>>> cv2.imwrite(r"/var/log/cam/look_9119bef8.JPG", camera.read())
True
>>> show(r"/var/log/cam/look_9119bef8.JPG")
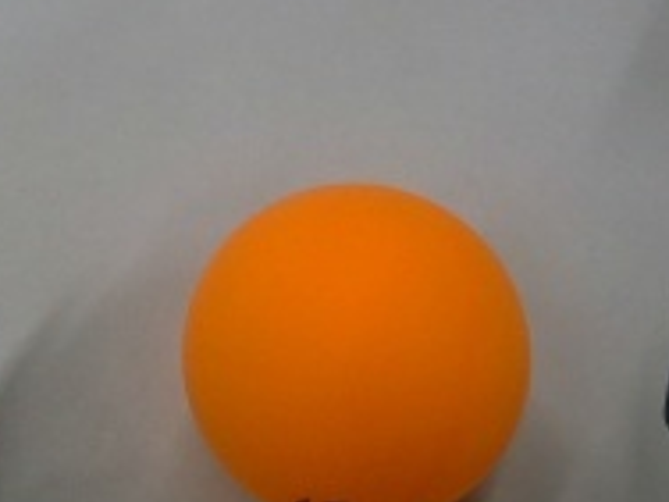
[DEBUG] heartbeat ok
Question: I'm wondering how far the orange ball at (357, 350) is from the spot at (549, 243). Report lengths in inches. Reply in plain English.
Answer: Best guess: 2.5 inches.

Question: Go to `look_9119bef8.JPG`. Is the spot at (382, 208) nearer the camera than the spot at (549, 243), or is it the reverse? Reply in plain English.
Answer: The spot at (382, 208), it seems.

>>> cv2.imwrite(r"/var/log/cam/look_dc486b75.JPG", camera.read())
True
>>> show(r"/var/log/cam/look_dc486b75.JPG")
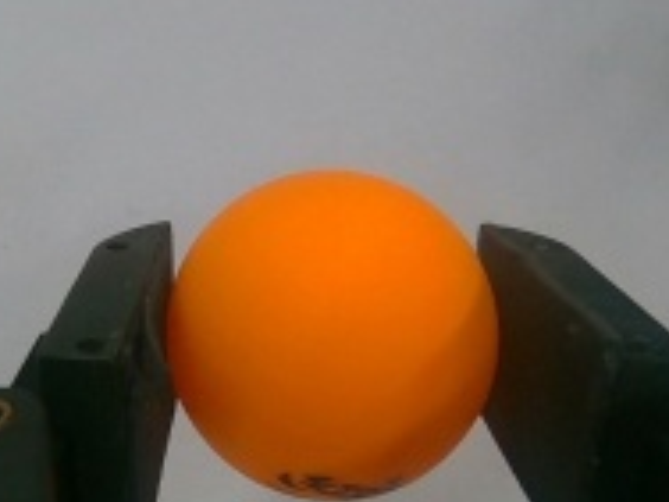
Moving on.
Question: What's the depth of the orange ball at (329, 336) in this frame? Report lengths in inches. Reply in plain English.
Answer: About 3.2 inches.

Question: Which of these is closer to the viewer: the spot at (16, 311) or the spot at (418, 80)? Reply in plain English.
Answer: It looks like the spot at (16, 311) is nearer.

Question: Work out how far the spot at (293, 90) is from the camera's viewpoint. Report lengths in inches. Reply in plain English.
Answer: Around 9.8 inches.

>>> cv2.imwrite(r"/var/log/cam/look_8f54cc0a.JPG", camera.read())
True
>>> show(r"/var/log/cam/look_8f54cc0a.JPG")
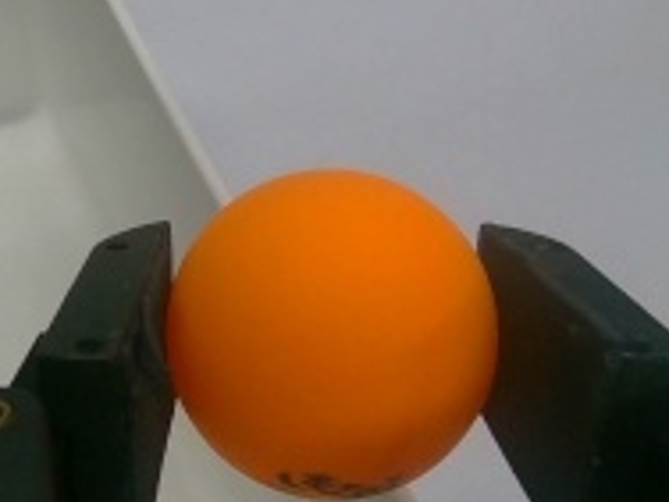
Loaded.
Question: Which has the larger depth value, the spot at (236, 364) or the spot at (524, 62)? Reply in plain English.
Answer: Probably the spot at (524, 62).

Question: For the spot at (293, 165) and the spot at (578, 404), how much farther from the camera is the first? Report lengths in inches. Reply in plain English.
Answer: Estimated 8.3 inches.

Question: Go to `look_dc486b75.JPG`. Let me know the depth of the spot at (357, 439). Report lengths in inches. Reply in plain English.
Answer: About 3.2 inches from the camera.

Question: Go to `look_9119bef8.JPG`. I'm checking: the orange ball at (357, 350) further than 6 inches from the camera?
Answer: no

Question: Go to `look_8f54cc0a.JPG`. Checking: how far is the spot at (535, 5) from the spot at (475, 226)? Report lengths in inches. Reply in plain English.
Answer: Somewhere around 5.4 inches.

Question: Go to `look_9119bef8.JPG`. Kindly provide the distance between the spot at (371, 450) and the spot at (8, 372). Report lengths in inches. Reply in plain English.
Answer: It comes to 2.2 inches.

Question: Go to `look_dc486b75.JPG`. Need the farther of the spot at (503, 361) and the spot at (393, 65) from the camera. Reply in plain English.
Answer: The more distant is the spot at (393, 65).

